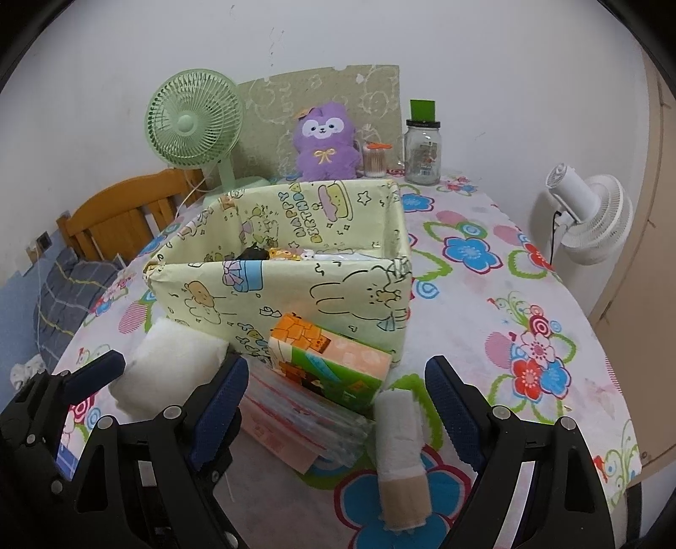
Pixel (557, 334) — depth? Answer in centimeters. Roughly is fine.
19 centimeters

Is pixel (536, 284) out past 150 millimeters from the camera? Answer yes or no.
yes

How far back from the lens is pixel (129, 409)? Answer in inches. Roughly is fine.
5 inches

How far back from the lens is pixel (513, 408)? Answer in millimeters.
152 millimeters

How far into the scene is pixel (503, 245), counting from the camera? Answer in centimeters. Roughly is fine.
32 centimeters

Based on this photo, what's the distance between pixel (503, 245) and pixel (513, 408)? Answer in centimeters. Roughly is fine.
25 centimeters

